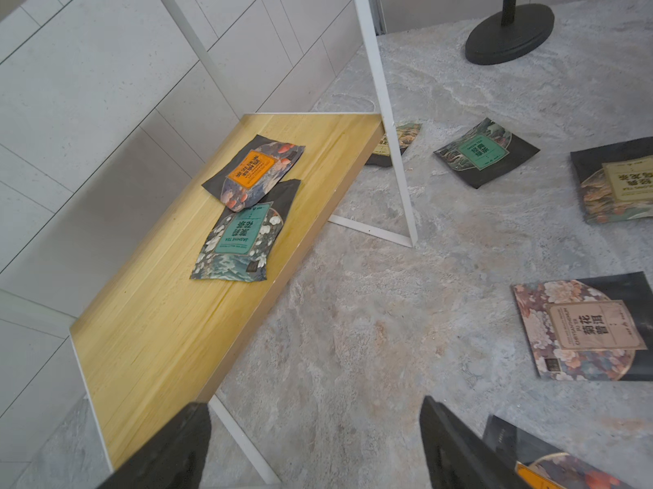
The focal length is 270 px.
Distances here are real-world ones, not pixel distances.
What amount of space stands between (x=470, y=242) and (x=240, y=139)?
0.272 metres

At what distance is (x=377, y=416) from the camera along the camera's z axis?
0.254 m

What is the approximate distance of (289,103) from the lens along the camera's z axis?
0.601 meters

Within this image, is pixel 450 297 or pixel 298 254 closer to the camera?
pixel 298 254

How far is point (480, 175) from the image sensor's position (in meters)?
0.343

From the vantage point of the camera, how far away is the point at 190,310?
0.633 feet

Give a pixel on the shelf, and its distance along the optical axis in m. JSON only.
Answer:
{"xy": [155, 331], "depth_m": 0.198}

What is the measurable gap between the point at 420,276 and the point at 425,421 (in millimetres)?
235

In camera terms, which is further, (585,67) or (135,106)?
(135,106)

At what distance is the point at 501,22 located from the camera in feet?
1.478

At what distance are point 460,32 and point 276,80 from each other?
0.349 m

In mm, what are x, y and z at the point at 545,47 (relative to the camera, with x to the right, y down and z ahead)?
(311, -262, 415)

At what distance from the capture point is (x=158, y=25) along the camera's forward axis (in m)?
0.411

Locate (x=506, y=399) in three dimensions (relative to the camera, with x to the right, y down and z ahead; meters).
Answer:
(0.147, 0.120, 0.225)

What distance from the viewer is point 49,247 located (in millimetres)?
412

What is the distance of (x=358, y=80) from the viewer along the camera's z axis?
585 millimetres

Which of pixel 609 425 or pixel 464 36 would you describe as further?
pixel 464 36

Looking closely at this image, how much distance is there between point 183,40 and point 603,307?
609 millimetres
